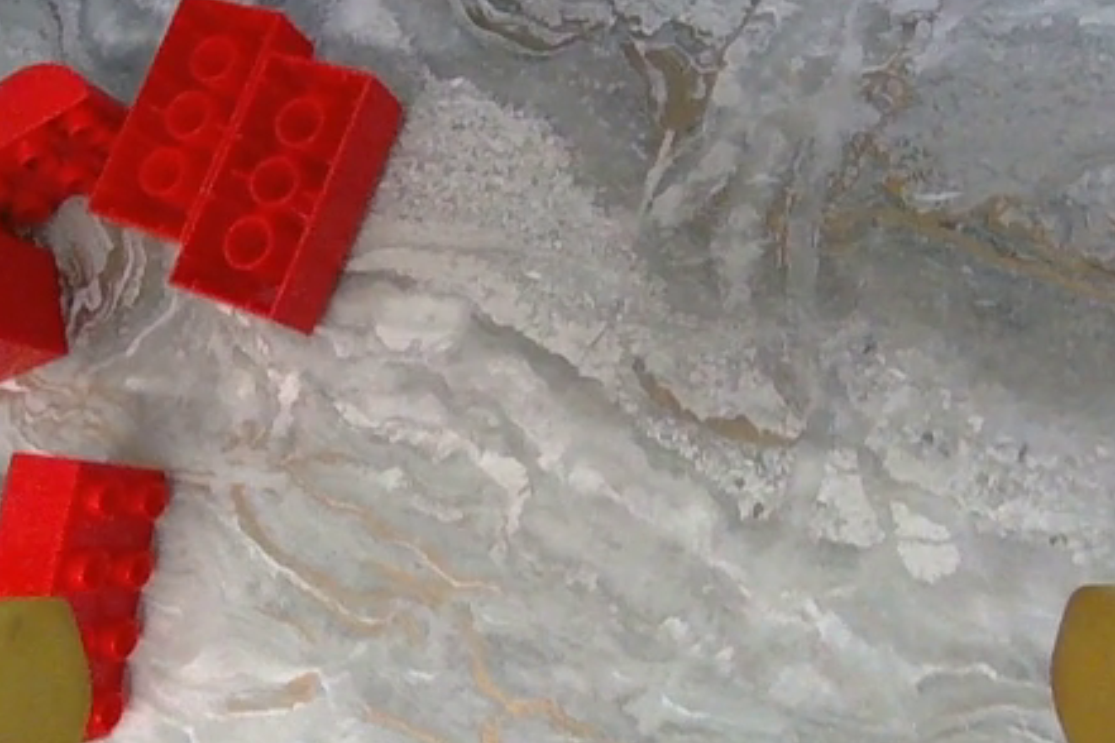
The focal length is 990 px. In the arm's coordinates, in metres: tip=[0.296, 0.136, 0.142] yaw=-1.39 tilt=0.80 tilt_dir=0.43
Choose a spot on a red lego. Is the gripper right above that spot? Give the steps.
Red lego: pixel (213, 46)
Where the gripper would land: (720, 620)
Offset right in the picture ≈ -0.118 m
Offset up in the picture ≈ 0.143 m
Picture right, in the arm's axes = (cos(yaw), sin(yaw)) = (cos(-1.39), sin(-1.39)) = (0.180, -0.984)
Picture up, in the arm's axes = (-sin(yaw), cos(yaw)) = (0.984, 0.180)
Move = offset right * picture right + offset up * picture up = -0.118 * (0.180, -0.984) + 0.143 * (0.984, 0.180) = (0.119, 0.142) m
Goal = tip + move = (0.296, 0.136) + (0.119, 0.142) = (0.415, 0.278) m
Length of the move = sqrt(0.119^2 + 0.142^2) = 0.185 m
Lined up (within 0.02 m)? 0.185 >= 0.02, so no
